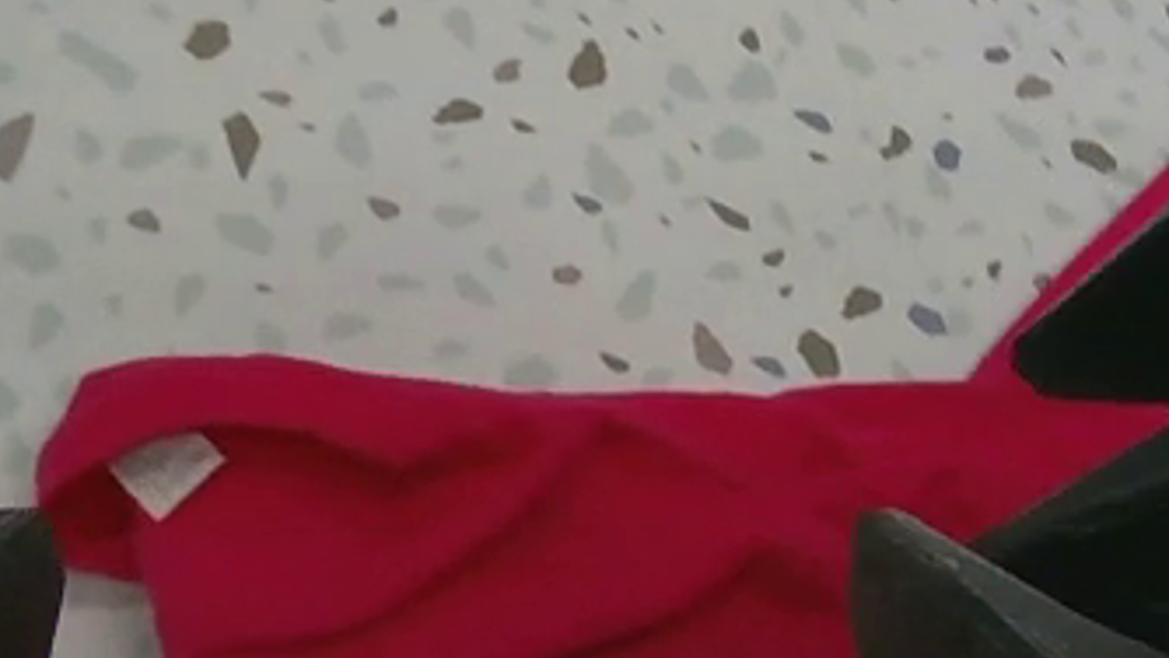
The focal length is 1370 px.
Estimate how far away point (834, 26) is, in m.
0.562
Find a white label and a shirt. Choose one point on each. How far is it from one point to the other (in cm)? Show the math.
White label: pixel (169, 477), depth: about 36.0 cm
Shirt: pixel (572, 656), depth: about 35.7 cm
Difference across the image: about 11.6 cm
Depth difference = 36.0 - 35.7 = 0.3 cm
Total distance = sqrt(difference across the image^2 + depth difference^2) = sqrt(11.6^2 + 0.3^2) = 11.6 cm
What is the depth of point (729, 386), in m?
0.460
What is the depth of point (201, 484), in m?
0.361
